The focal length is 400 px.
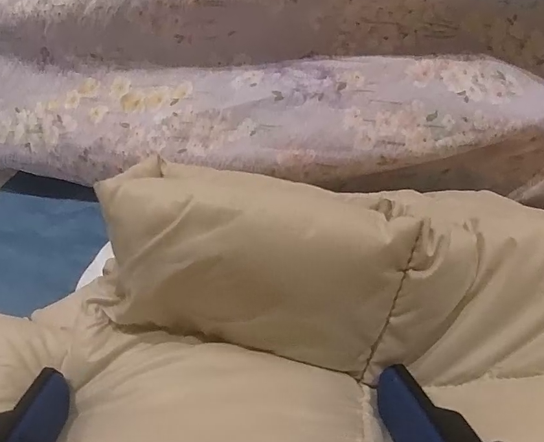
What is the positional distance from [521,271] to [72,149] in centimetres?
20.3

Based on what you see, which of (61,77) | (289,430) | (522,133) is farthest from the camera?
(61,77)

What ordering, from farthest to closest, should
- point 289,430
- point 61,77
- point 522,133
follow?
point 61,77 → point 522,133 → point 289,430

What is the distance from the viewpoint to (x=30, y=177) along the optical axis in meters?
0.223

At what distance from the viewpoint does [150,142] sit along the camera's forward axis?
7.15 inches

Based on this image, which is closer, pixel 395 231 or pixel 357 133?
pixel 395 231

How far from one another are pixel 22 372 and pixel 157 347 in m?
0.045

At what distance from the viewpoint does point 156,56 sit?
0.182m

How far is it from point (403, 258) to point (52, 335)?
0.364 ft

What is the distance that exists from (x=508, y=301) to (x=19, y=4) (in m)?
0.264

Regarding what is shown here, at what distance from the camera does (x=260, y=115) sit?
0.177 metres

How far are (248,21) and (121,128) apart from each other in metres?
0.080

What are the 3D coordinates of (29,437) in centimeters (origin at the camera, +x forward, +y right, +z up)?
(7.3, -5.8, -5.1)

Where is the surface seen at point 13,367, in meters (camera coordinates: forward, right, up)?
(0.098, -0.079, -0.043)

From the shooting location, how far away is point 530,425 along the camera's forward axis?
93mm

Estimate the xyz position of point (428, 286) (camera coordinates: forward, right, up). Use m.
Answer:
(0.104, 0.044, -0.017)

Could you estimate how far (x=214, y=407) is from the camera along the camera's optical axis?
9.8cm

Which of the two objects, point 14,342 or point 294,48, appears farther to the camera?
point 294,48

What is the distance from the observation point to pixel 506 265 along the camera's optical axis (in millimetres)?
110

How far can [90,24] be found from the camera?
17.2cm

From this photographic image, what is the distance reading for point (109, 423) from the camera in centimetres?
9.3

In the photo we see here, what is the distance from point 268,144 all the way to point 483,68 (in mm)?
111

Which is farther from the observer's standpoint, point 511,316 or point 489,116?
point 489,116
